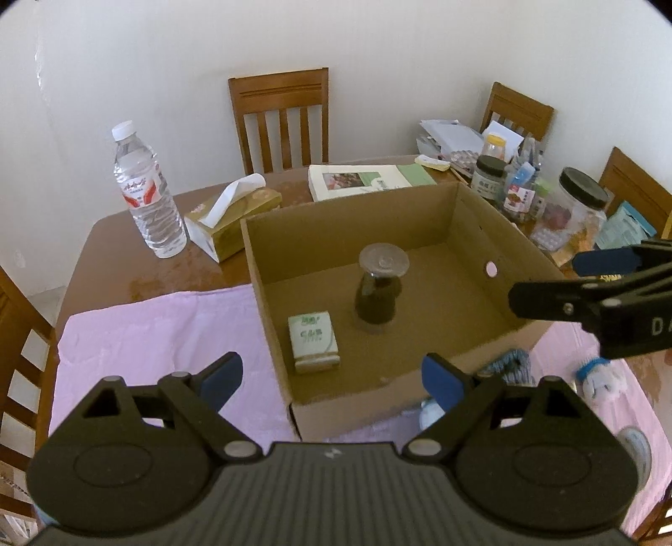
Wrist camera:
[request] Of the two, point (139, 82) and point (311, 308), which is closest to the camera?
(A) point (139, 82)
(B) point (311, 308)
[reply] B
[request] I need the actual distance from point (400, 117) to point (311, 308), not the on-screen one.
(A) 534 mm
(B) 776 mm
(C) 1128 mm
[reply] C
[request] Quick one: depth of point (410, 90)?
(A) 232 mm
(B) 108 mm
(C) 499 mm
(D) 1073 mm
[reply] D
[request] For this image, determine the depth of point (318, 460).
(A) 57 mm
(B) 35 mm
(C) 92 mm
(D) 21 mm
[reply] A
